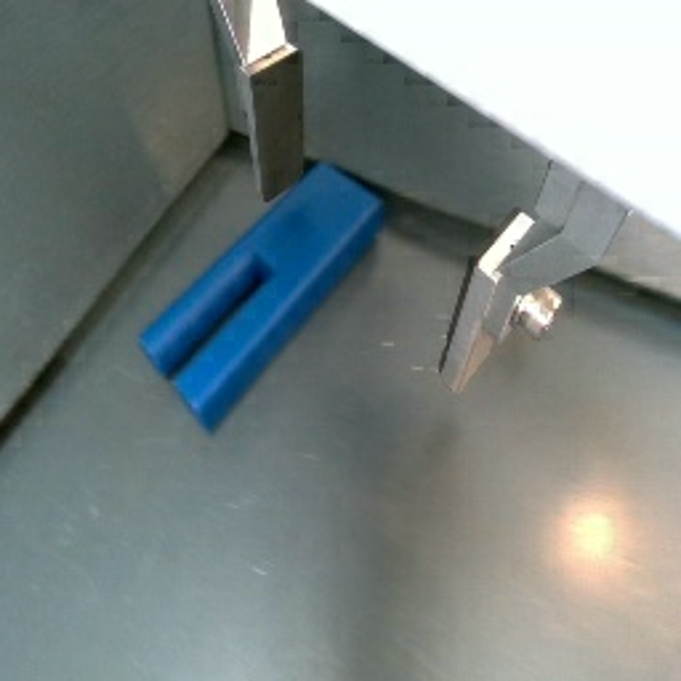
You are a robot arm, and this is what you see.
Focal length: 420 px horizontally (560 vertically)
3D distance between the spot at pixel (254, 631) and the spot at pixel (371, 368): 7.8cm.
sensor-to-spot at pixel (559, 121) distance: 6.6cm.
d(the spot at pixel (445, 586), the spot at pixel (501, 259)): 7.4cm.
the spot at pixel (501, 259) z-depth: 10.8cm.
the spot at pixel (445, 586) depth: 12.4cm.
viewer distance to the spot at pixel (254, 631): 12.0cm.
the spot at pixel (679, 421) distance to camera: 14.6cm.
